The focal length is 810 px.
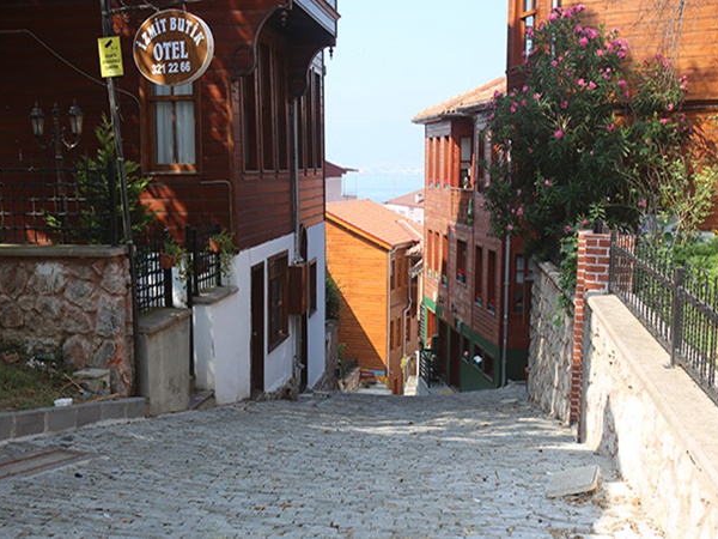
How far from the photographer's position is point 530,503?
19.1 feet

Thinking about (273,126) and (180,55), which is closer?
(180,55)

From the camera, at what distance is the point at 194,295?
1040 centimetres

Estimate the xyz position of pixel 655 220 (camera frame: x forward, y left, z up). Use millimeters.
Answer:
(12200, -4389, 719)

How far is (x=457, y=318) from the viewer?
2730 cm

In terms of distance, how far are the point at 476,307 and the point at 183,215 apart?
15226mm

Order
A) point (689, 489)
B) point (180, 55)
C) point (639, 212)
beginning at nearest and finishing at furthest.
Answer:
point (689, 489) < point (180, 55) < point (639, 212)

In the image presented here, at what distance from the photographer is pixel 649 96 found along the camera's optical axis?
41.7 ft

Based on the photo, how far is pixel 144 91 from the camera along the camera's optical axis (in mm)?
11197

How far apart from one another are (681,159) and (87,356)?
9360 mm

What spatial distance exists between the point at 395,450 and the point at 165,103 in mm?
5921

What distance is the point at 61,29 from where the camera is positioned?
37.4 ft

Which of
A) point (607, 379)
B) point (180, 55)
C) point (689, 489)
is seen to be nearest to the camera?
point (689, 489)

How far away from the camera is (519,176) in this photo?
44.3 ft

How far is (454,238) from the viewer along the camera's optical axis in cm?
2764

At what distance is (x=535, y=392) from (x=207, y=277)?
5928mm

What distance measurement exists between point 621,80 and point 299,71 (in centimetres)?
558

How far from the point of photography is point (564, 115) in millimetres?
12788

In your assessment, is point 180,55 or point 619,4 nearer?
point 180,55

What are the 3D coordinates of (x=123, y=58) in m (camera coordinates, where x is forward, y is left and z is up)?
(11.24, 3.31, 2.97)

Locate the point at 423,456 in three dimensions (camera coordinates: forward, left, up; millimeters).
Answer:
(8256, -649, -1905)

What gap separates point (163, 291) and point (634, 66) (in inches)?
326

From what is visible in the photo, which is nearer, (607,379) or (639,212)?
(607,379)
